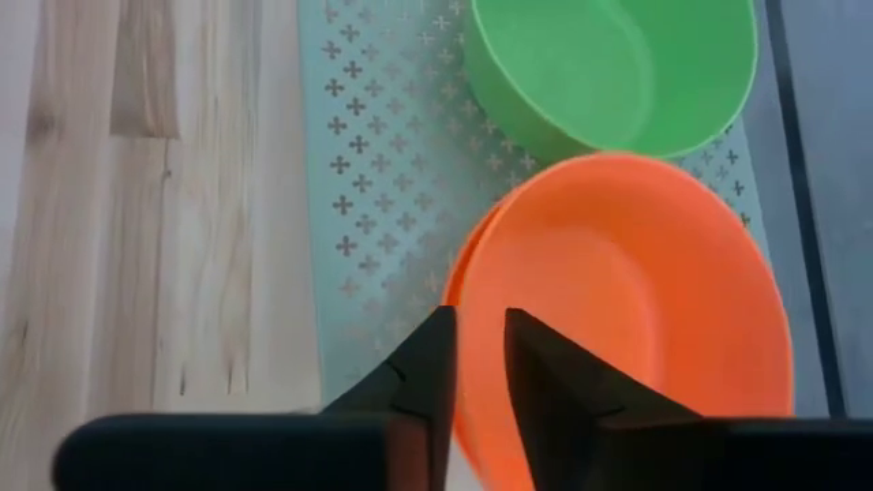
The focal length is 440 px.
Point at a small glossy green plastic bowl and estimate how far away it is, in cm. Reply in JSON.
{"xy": [602, 74], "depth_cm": 19.6}
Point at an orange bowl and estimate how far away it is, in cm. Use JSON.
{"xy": [617, 251], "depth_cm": 16.2}
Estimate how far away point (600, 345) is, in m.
0.164
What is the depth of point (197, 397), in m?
0.268
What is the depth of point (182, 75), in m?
0.292
